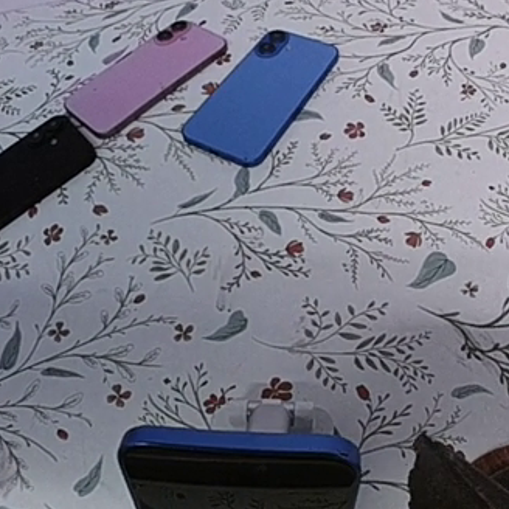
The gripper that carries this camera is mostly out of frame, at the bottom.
sideways alignment to the blue-edged phone near <241, 123> - 5 cm to the right.
lateral gap from the jaws to the purple phone near <112, 96> - 6 cm to the left.
the purple phone near <112, 96> camera range - 44 cm.
